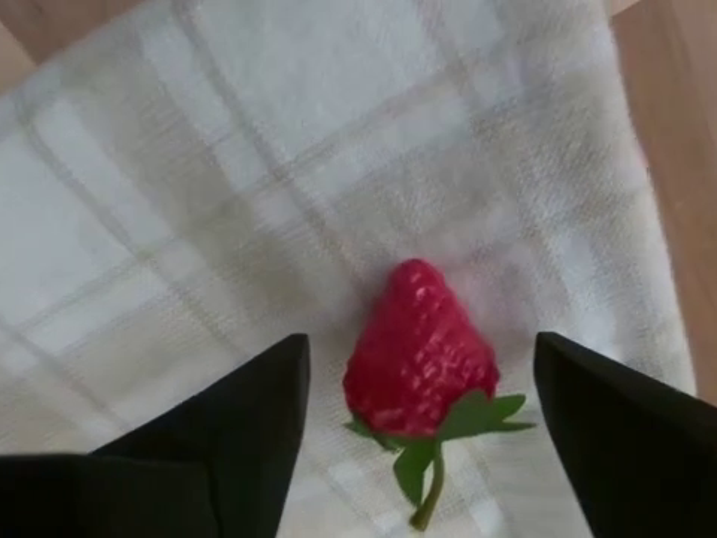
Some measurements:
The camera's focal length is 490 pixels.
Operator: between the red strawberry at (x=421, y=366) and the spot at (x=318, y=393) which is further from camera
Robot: The spot at (x=318, y=393).
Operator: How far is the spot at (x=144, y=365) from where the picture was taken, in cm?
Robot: Roughly 11.8 cm from the viewpoint.
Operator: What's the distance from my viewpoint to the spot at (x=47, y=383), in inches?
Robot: The spot at (x=47, y=383) sits about 4.7 in away.
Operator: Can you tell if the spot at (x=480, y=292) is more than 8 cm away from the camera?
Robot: yes
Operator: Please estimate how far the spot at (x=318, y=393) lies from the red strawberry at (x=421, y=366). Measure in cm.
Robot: About 4.0 cm, straight-line.
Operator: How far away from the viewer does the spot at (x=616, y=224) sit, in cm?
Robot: It's 9.9 cm away.
